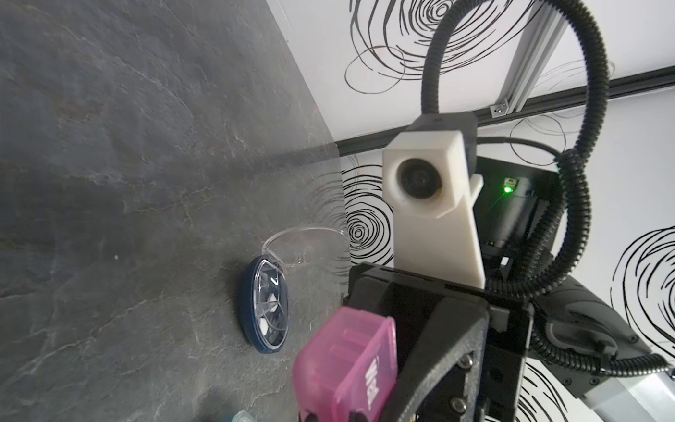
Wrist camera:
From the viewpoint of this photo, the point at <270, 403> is 25.9 cm away.
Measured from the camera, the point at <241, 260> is 25.4 cm away.
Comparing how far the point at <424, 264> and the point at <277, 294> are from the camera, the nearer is the point at <424, 264>.
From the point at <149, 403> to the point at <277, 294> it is 14.2 cm.
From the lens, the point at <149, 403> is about 14.5 cm away.
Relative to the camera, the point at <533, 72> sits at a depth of 65.1 cm.
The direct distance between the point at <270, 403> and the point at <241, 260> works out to 11.5 cm.
